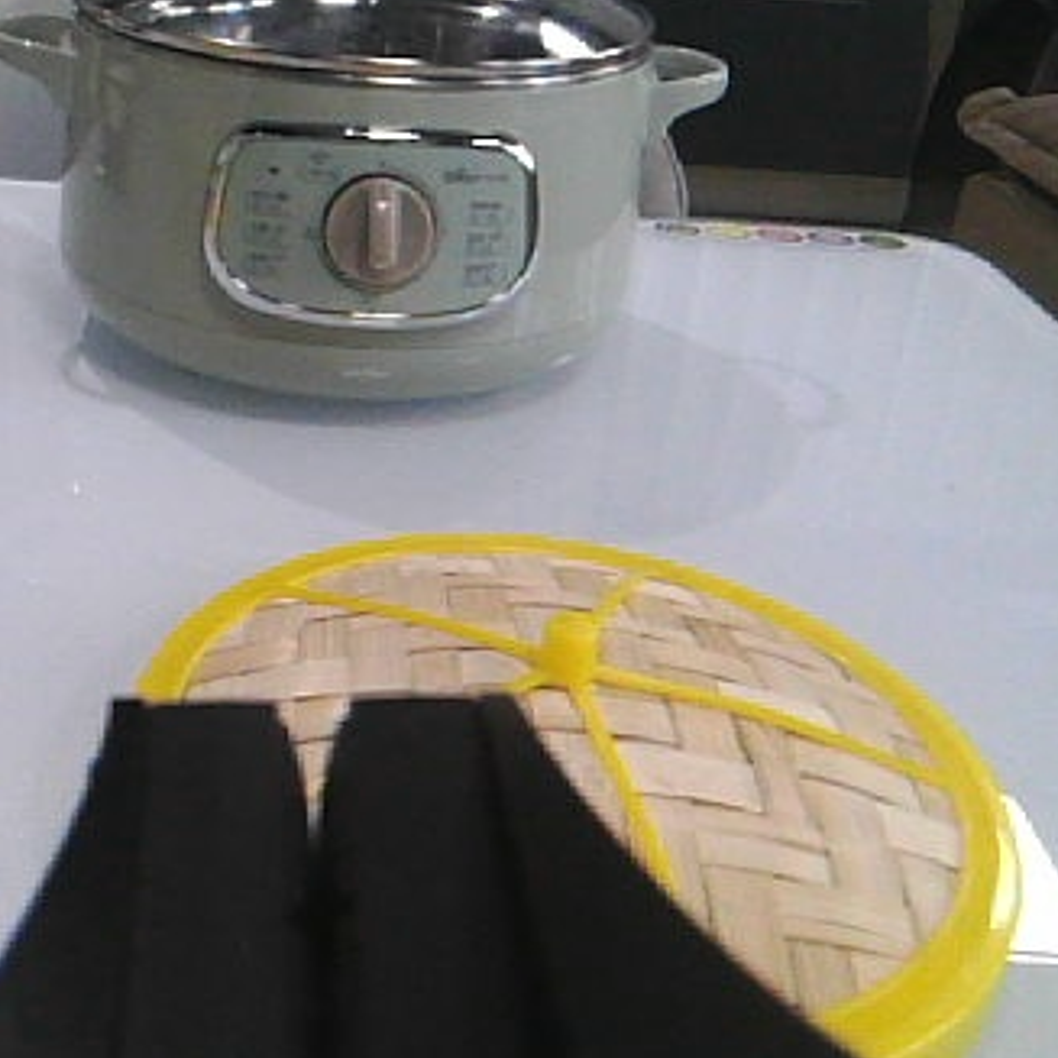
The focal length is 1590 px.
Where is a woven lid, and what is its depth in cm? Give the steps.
Pixel: (807, 804)
Endpoints: (273, 573), (1011, 921)
Size in the image = √((1011 - 273)² + (921 - 573)²) = 816 px
True size ≈ 20.8 cm
Depth = focal length · true size / size in the image = 1590 · 20.8 / 816 = 40.5 cm
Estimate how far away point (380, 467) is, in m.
0.58
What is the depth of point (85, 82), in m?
0.61
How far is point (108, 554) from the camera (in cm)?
51.6
